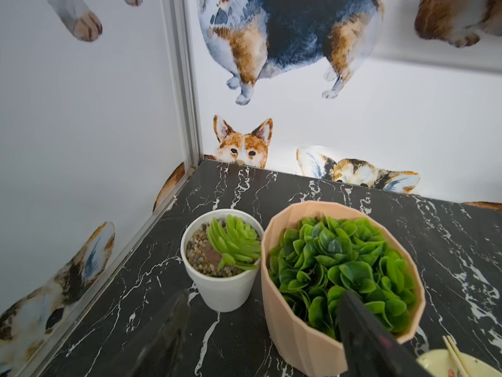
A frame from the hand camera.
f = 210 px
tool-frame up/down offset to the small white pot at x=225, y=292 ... Down 94 mm
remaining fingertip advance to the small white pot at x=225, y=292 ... 78 mm
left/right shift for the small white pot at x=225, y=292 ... Left 40 mm
